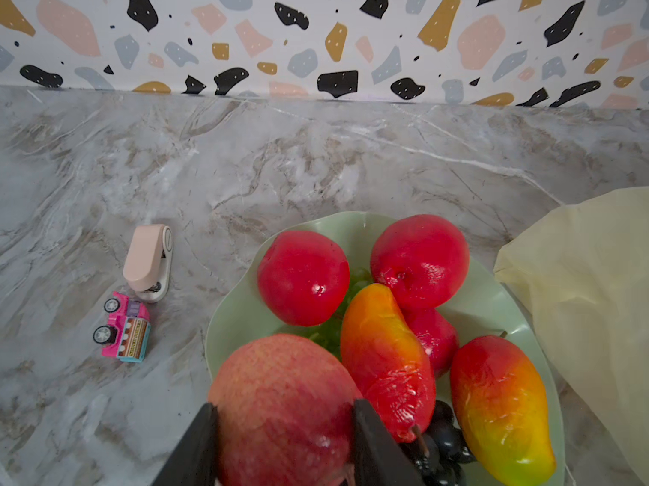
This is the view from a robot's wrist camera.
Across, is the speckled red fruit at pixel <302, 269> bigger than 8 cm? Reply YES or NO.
NO
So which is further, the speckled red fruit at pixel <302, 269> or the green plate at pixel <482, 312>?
green plate
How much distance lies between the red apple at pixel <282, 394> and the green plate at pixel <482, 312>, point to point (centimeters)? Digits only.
19.5
